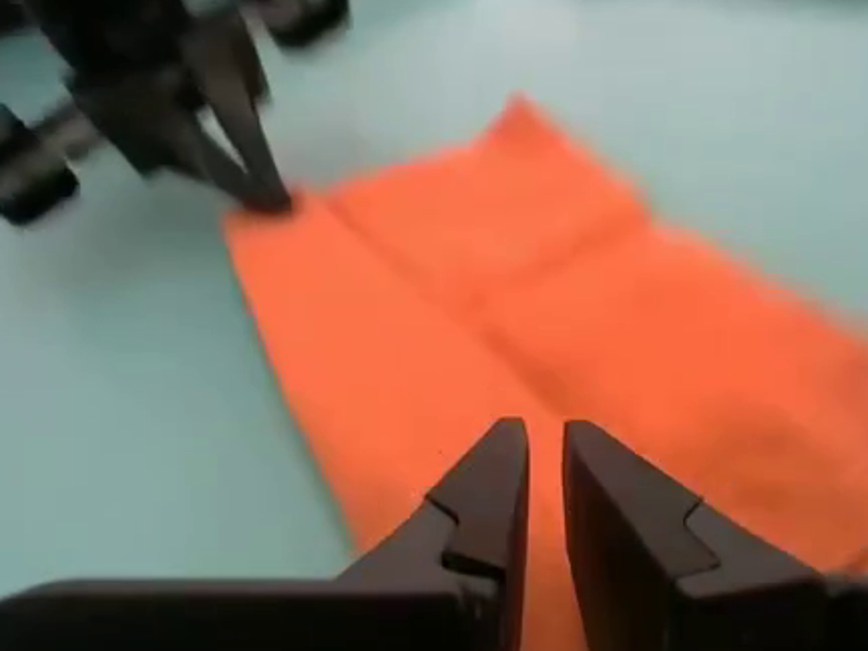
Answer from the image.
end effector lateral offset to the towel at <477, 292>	0.5 inches to the left.
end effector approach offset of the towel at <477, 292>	5.2 inches.
